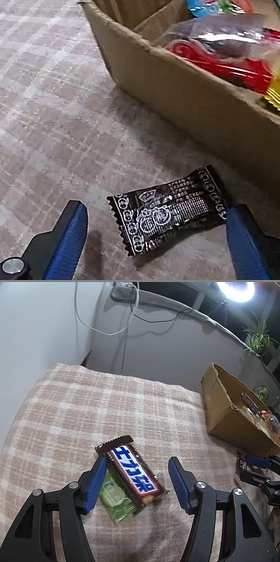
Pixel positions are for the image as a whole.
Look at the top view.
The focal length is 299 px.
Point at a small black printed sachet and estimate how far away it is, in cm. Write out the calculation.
Position in the image: (171, 212)
Opposite edges: (118, 227), (226, 192)
Size in pixels = √((226 - 118)² + (227 - 192)²) = 114 px
Real size ≈ 5.0 cm
Depth = focal length × real size / size in pixels = 299 × 5.0 / 114 = 13.1 cm
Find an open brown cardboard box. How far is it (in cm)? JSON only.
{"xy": [190, 99], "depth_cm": 10.7}
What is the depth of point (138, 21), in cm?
17.0
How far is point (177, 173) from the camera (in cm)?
14.2
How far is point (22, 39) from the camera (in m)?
0.25
